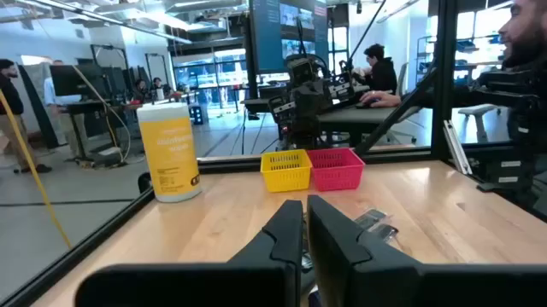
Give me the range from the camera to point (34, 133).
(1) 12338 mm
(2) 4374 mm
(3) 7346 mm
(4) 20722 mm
(2)
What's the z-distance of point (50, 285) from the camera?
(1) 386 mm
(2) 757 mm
(1)
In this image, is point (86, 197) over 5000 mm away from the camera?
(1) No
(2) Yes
(1)
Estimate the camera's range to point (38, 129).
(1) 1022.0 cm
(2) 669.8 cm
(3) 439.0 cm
(3)
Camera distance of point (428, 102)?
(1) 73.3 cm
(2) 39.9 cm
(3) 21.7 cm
(1)
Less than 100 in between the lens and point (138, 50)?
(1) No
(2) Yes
(1)
